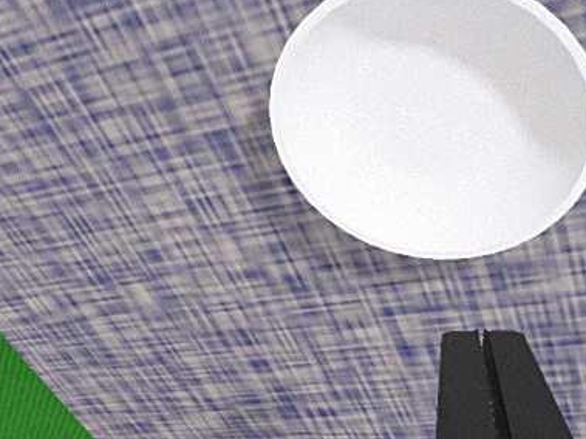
**Lateral offset, tool tip to the spot at 173,102 in cm? Leave out the unit. Use signs: + is left.**
8.8

**Left of the end effector or right of it, where's the spot at 340,286?**
left

**How far is the bowl at 436,113 from my fingertips in cm? Leave out the unit.**
9.3

**Along the direction of approach, how far does the spot at 173,102 lie ahead of the tips in cm? Leave out the unit.**
11.3

